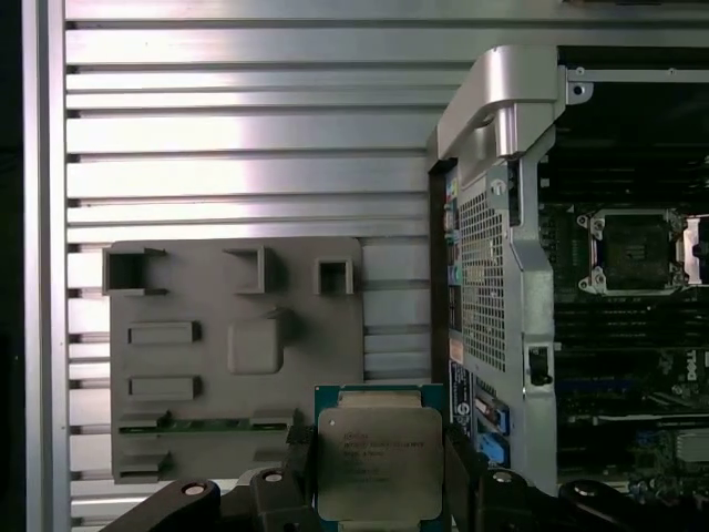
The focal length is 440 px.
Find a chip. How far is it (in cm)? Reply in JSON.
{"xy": [380, 466], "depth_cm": 14.8}
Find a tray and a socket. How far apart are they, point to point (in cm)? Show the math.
Tray: at (233, 354), depth ≈ 24.4 cm
Socket: at (633, 249), depth ≈ 38.0 cm
Difference in the image plane ≈ 31.8 cm
Depth difference = 38.0 − 24.4 = 13.6 cm
Total distance = √(difference in the image plane² + depth difference²) = √(31.8² + 13.6²) = 34.6 cm
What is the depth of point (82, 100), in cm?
38.8
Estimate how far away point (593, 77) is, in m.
0.231
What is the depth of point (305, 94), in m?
0.396
